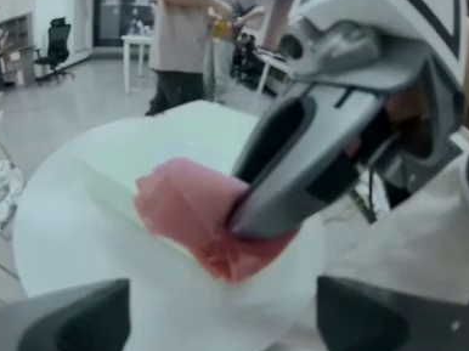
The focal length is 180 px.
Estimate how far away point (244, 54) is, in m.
3.373
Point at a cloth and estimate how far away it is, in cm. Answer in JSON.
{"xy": [192, 215], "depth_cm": 10.8}
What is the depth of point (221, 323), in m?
0.157
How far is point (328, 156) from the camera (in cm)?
8.4
